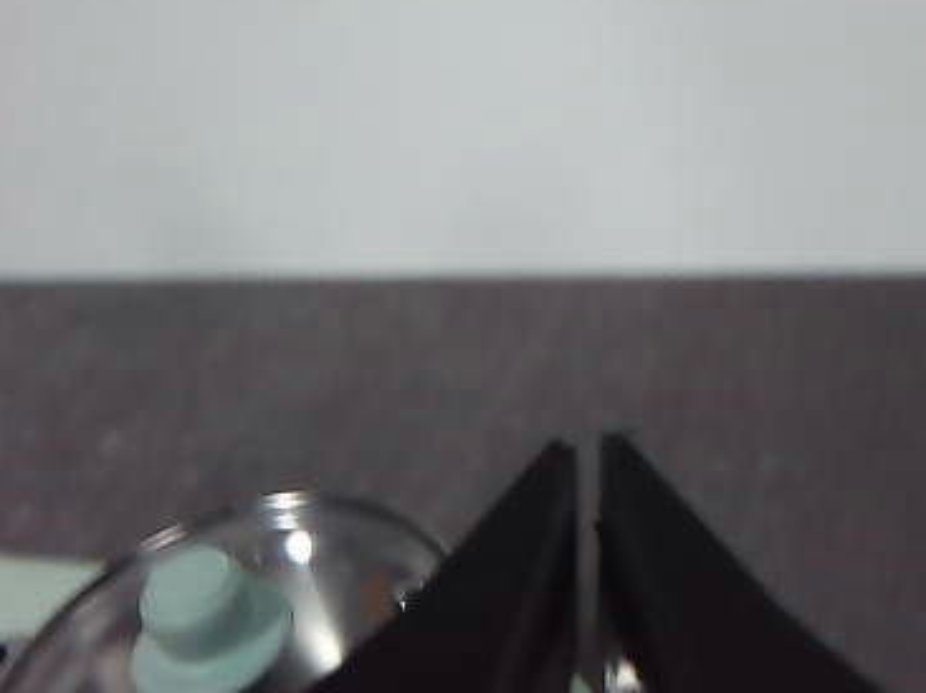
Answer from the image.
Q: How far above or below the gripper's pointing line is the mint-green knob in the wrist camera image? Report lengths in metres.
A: 0.166 metres down.
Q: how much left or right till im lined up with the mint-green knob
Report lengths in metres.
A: 0.108 metres to the left.
